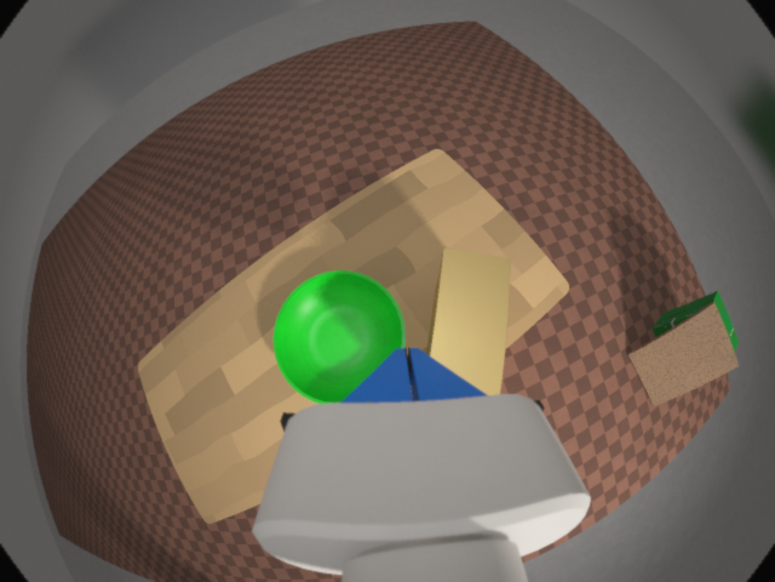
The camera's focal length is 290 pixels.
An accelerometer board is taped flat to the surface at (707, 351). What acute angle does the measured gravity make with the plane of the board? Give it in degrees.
29

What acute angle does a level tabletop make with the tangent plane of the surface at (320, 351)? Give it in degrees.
1

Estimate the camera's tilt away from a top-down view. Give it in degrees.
18

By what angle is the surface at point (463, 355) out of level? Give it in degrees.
0

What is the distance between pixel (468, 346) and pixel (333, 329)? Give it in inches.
6

